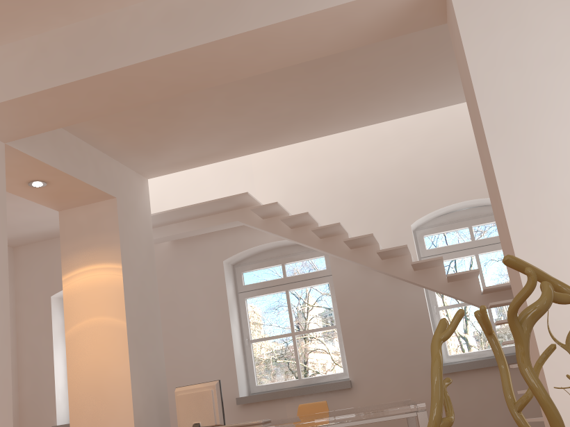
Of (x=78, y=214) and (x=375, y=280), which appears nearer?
(x=78, y=214)

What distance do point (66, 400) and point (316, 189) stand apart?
419 centimetres

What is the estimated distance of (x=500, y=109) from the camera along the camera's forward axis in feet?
10.0

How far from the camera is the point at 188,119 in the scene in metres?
5.42

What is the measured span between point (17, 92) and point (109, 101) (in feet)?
1.83

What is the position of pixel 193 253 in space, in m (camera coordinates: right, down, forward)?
(-1.13, 0.50, 7.65)

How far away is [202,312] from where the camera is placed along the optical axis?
7.44 m

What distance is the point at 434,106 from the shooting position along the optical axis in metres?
5.91

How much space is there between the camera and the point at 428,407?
21.3ft

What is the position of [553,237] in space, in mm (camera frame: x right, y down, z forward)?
(1247, 110, 2844)

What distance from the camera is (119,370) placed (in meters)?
5.48

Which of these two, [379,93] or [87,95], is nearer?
[87,95]

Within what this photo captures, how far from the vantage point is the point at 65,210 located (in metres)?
6.02

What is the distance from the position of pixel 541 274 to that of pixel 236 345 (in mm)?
6820

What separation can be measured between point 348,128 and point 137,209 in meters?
2.28

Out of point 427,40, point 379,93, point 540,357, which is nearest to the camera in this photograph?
point 540,357

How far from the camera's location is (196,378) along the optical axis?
7.27m

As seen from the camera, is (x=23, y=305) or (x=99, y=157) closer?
(x=99, y=157)

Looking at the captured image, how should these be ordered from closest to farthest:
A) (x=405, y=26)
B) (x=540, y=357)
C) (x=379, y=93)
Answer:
1. (x=540, y=357)
2. (x=405, y=26)
3. (x=379, y=93)

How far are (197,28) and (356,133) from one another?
404 cm

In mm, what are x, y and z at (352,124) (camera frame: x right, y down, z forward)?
(664, -870, 6043)

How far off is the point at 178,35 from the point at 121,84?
0.53m

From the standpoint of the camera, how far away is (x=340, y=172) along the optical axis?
7379 millimetres
